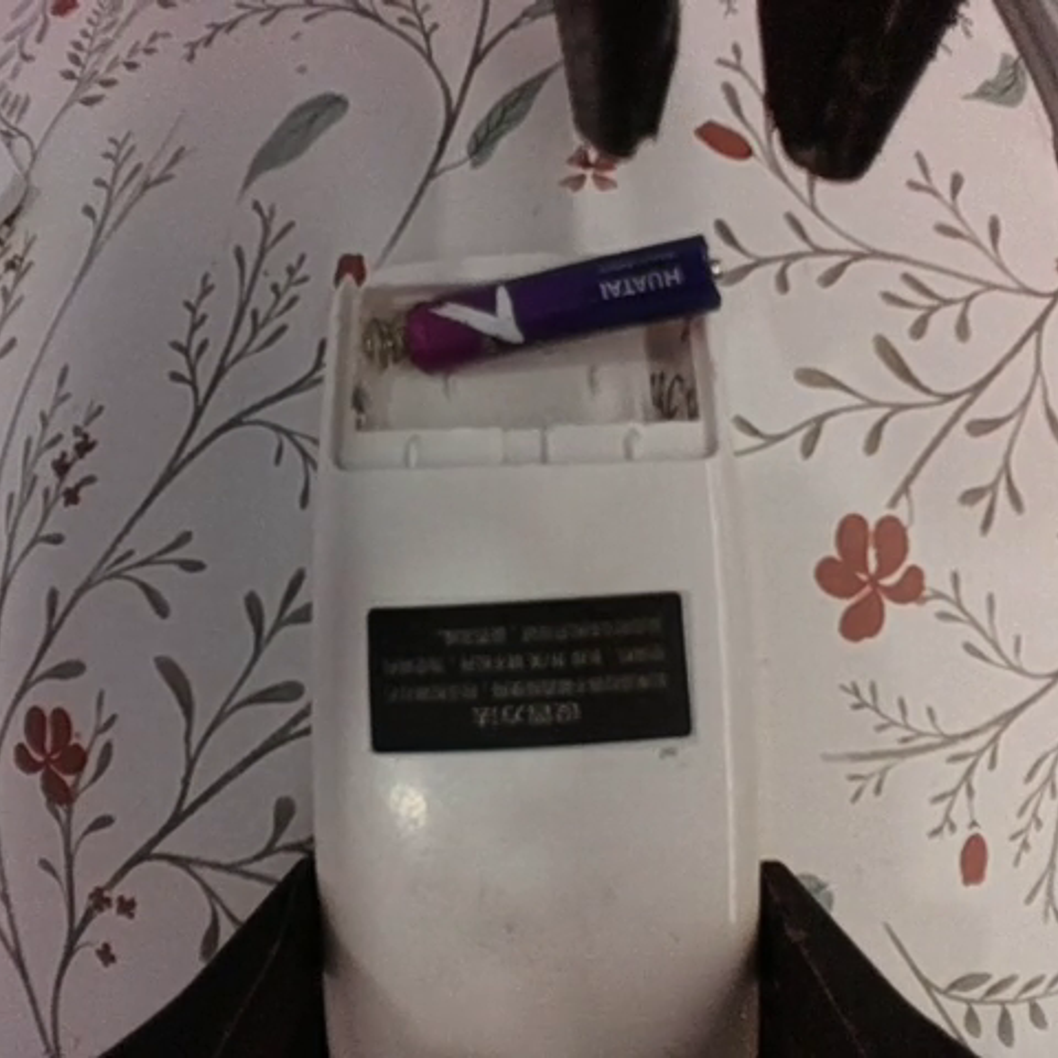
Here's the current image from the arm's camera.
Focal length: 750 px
Along whichever side is longest, how long is the purple battery? Tell me briefly.
I'd put the purple battery at 0.043 meters.
Estimate how far from the lens the purple battery is. Tell me briefly.
Looks like 0.096 meters.
